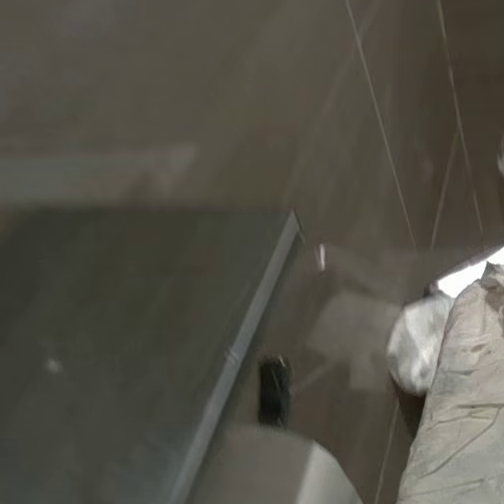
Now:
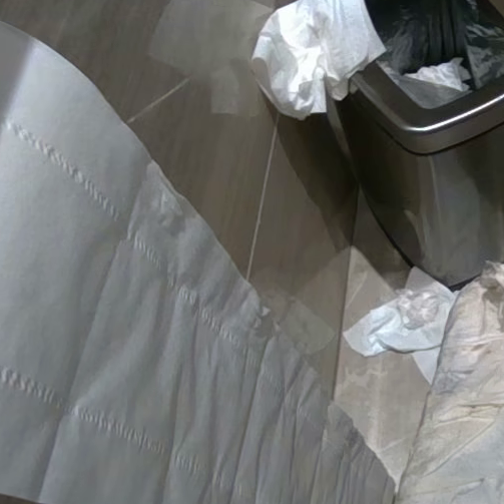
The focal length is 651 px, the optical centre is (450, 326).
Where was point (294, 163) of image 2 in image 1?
[409, 424]
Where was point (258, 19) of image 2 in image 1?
[390, 317]
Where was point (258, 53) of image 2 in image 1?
[391, 347]
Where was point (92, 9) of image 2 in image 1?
[296, 352]
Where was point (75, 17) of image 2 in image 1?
[287, 361]
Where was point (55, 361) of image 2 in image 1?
out of view
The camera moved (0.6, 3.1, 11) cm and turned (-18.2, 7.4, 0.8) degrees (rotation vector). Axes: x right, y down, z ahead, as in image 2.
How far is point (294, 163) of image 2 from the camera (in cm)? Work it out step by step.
Same point in image 1: (409, 424)
Lens distortion: small
With the camera's turn undone = (409, 424) rotated by (18.2, -7.4, -0.8) degrees = (322, 216)
Disparity in y = 216 - 163 = 53 px
Pixels from centre = 216 - 326 = -110 px
Depth = (focal length * move down - pixels from centre * move ahead) / disparity = (651 * 3.1 - (-110) * 11) / 53 = (2018.1 - (-1210)) / 53 = 3228.1 / 53 = 60.9 cm
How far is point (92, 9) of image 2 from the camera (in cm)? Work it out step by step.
Same point in image 1: (296, 352)
Lens distortion: small
With the camera's turn undone = (296, 352) rotated by (18.2, -7.4, -0.8) degrees = (194, 140)
Disparity in y = 140 - 9 = 131 px
Pixels from centre = 140 - 326 = -186 px
Depth = (focal length * move down - pixels from centre * move ahead) / disparity = (651 * 3.1 - (-186) * 11) / 131 = (2018.1 - (-2046)) / 131 = 4064.1 / 131 = 31.0 cm
